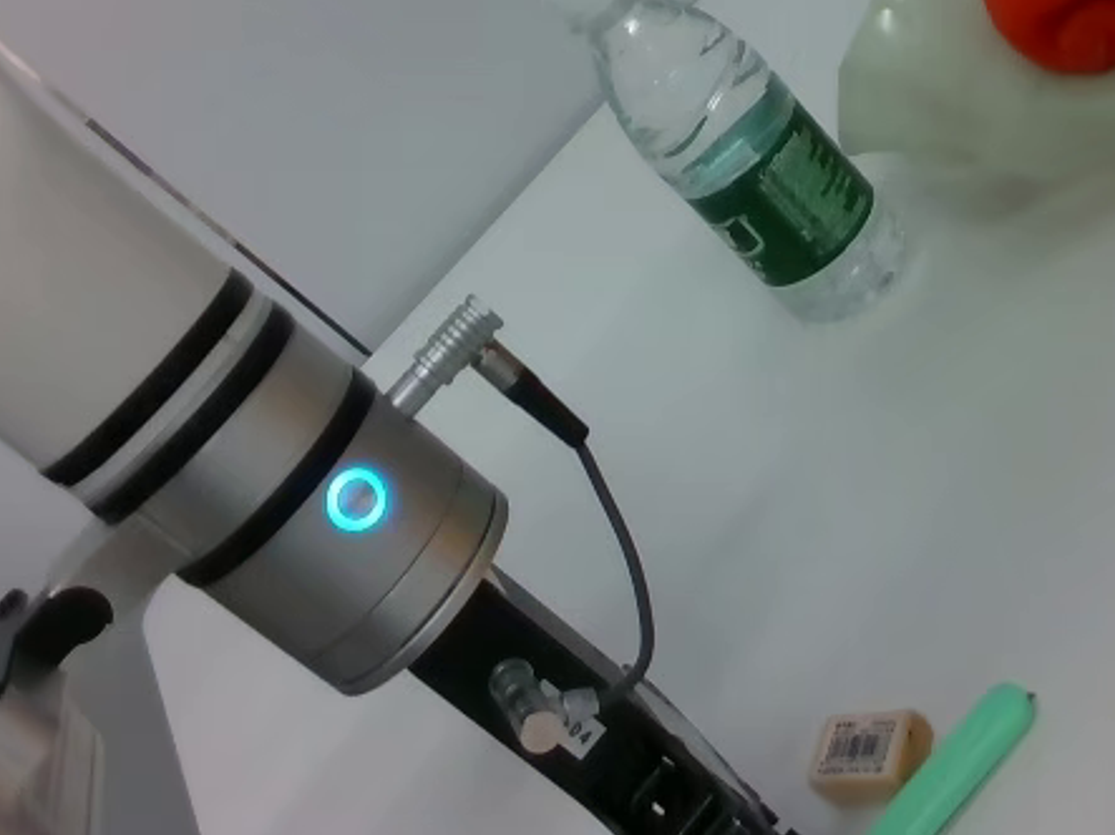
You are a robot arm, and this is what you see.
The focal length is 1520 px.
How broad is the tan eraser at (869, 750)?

Approx. 33 mm

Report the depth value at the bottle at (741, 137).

Approx. 576 mm

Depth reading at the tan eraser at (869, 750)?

Approx. 430 mm

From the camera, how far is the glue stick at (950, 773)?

Approx. 410 mm

